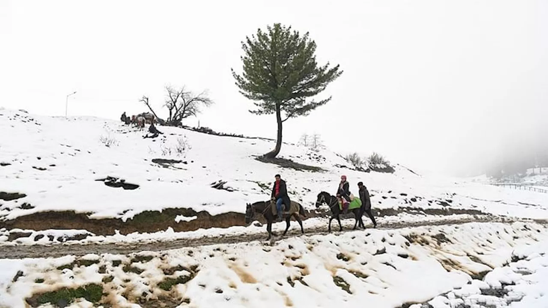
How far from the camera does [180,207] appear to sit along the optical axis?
48.0 ft

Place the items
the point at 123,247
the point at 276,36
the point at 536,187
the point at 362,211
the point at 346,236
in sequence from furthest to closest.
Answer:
the point at 536,187 > the point at 276,36 > the point at 362,211 > the point at 346,236 > the point at 123,247

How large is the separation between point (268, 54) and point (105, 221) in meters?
19.7

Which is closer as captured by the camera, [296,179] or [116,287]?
[116,287]

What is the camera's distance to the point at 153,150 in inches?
1006

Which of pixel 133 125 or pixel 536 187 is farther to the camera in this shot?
pixel 536 187

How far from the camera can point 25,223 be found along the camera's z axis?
38.8 ft

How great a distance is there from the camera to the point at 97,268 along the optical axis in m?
8.35

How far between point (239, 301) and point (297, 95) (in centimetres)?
2242

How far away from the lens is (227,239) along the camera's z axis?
40.7 ft

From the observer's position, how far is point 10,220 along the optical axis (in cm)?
1167

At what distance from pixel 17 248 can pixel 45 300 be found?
3985 mm

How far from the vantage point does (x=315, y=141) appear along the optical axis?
75062mm

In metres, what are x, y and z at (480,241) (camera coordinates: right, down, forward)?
(9.44, 4.01, 16.41)

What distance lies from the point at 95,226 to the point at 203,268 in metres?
5.49

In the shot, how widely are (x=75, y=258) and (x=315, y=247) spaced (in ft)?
22.5

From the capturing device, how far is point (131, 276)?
8.40 meters

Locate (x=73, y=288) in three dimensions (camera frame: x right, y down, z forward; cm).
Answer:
(-420, 283, 753)

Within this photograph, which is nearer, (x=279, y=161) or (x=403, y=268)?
(x=403, y=268)

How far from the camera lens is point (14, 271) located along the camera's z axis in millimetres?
7414

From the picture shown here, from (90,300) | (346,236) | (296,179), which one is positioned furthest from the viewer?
(296,179)

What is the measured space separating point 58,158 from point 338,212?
15.1 meters

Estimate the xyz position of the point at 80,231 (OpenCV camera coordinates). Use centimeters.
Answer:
(-646, 260, 1202)
